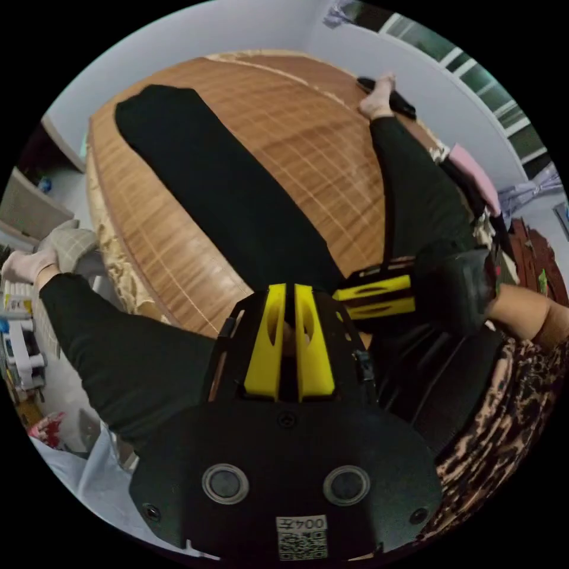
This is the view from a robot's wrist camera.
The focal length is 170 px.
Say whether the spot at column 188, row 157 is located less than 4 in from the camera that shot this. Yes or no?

No

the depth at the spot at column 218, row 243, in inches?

10.3 in

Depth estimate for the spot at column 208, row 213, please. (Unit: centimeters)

25.6 cm

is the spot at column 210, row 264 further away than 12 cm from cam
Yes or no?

Yes

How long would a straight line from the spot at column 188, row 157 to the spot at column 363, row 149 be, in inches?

18.6 in

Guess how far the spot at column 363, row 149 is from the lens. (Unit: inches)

14.2 in

